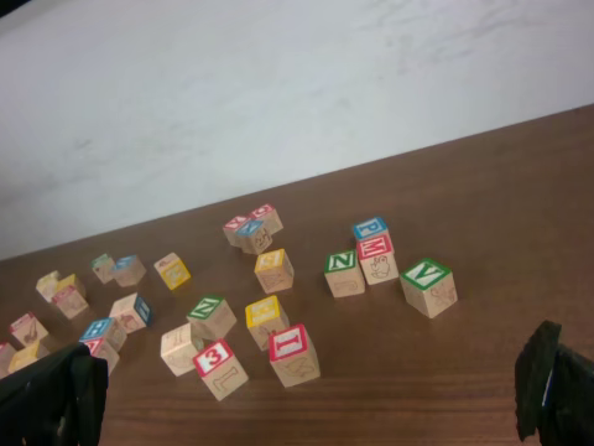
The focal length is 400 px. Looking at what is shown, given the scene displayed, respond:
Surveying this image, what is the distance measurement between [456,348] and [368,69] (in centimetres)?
39.6

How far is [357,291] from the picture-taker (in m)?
0.373

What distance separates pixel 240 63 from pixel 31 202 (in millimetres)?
532

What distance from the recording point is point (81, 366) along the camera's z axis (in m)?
0.082

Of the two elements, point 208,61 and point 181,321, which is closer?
point 181,321

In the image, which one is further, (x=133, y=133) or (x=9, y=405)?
(x=133, y=133)

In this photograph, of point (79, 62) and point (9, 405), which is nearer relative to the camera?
point (9, 405)

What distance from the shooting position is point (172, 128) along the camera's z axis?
0.644 meters

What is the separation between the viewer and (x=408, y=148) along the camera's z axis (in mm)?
597

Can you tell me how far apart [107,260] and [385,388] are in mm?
462

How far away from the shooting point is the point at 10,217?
2.680 feet

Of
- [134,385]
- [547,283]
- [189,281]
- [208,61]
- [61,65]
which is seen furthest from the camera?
[61,65]

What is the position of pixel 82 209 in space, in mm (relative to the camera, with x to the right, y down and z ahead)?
(-419, -25, 773)

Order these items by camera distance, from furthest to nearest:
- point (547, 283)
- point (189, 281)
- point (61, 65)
point (61, 65) > point (189, 281) > point (547, 283)

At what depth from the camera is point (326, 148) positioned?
61.9cm

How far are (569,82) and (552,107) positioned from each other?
0.112 feet

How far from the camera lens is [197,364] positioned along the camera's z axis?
0.321 meters

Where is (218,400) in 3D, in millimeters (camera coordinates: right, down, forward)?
(-64, 144, 324)

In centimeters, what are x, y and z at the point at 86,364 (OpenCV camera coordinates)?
(-4.5, 3.0, 8.4)

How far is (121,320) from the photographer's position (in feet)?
1.444

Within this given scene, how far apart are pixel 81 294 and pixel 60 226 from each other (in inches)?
12.91

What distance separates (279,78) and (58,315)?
0.455 m

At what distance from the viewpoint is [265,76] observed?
57.4 cm
